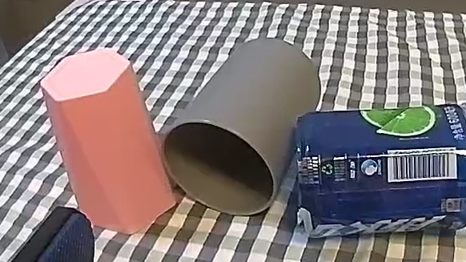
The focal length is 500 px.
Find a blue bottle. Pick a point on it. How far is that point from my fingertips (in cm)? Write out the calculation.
Where the fingertips would meet: at (305, 208), depth: about 12.9 cm
Blue bottle: at (374, 171), depth: about 23.7 cm
Forward = object depth - fingertip depth = 23.7 - 12.9 = 10.8 cm
Right of the fingertips: about 3.5 cm
Down from the fingertips: about 1.2 cm
Total distance = sqrt(forward^2 + right^2 + down^2) = sqrt(10.8^2 + 3.5^2 + 1.2^2) = 11.4 cm
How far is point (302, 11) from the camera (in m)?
0.502
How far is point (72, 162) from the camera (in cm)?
25.3
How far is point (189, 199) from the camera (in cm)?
29.9
